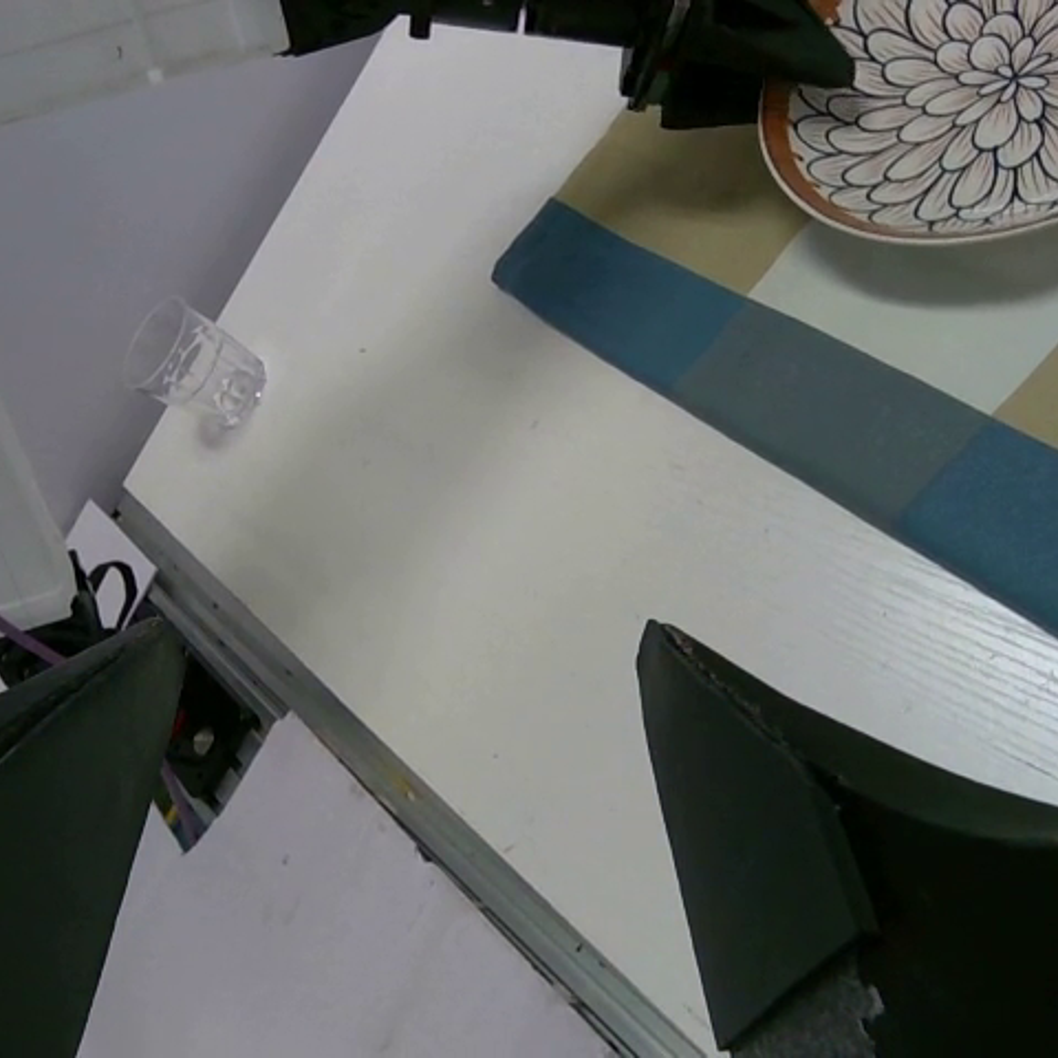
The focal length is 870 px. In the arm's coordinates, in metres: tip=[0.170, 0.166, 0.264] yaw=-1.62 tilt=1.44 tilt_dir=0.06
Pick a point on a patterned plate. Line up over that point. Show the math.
Patterned plate: at (997, 115)
Going straight down, the gripper lands at: (857, 844)
Gap right in the picture ≈ 0.129 m
Gap up in the picture ≈ 0.294 m
Picture right, in the arm's axes = (cos(yaw), sin(yaw)) = (cos(-1.62), sin(-1.62)) = (-0.049, -0.999)
Picture up, in the arm's axes = (-sin(yaw), cos(yaw)) = (0.999, -0.049)
Move = gap right · picture right + gap up · picture up = 0.129 · (-0.049, -0.999) + 0.294 · (0.999, -0.049) = (0.287, -0.143) m
Goal = tip + move = (0.170, 0.166) + (0.287, -0.143) = (0.457, 0.023) m
Length of the move = √(0.287² + (-0.143)²) = 0.321 m
Lined up before the move (within 0.02 m)? 0.321 ≥ 0.02, so no
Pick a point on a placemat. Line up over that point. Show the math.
Placemat: at (957, 391)
Going straight down, the gripper lands at: (857, 844)
Gap right in the picture ≈ 0.079 m
Gap up in the picture ≈ 0.168 m
Picture right, in the arm's axes = (cos(yaw), sin(yaw)) = (cos(-1.62), sin(-1.62)) = (-0.049, -0.999)
Picture up, in the arm's axes = (-sin(yaw), cos(yaw)) = (0.999, -0.049)
Move = gap right · picture right + gap up · picture up = 0.079 · (-0.049, -0.999) + 0.168 · (0.999, -0.049) = (0.164, -0.087) m
Goal = tip + move = (0.170, 0.166) + (0.164, -0.087) = (0.334, 0.079) m
Length of the move = √(0.164² + (-0.087)²) = 0.186 m
Lined up before the move (within 0.02 m)? 0.186 ≥ 0.02, so no
